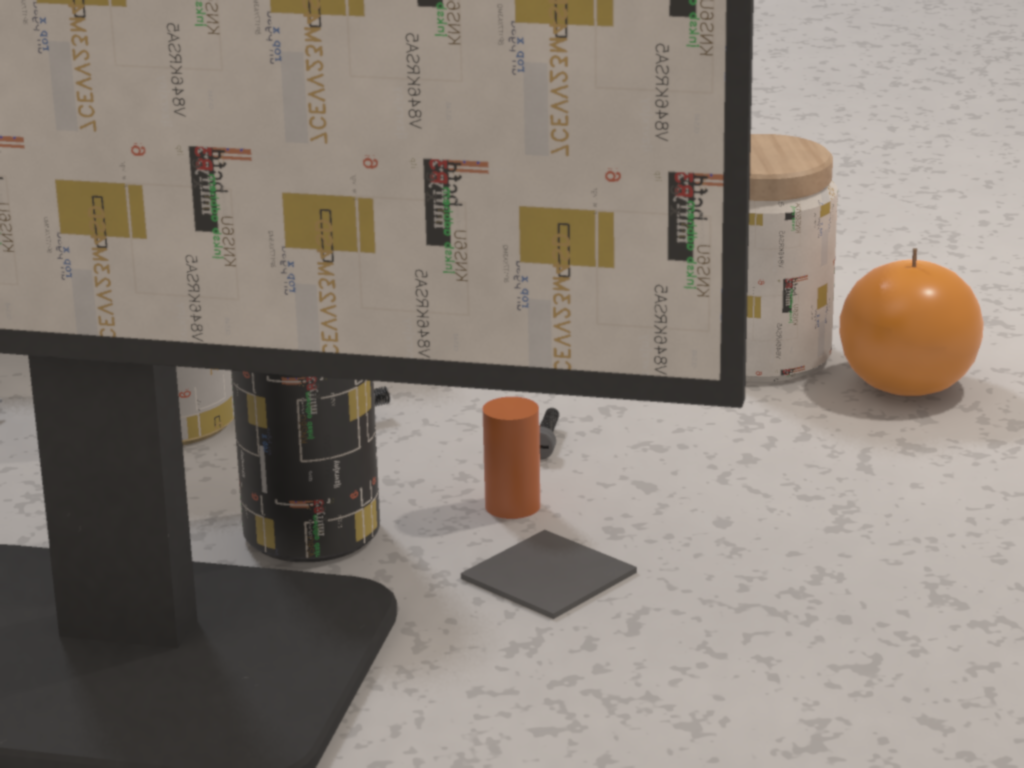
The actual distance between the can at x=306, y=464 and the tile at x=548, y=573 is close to 12.2 cm.
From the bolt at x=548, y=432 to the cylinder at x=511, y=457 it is 7.4 cm.
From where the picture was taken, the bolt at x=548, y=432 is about 121.6 cm away.
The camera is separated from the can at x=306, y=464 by 109.7 cm.
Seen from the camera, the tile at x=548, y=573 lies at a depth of 110.1 cm.
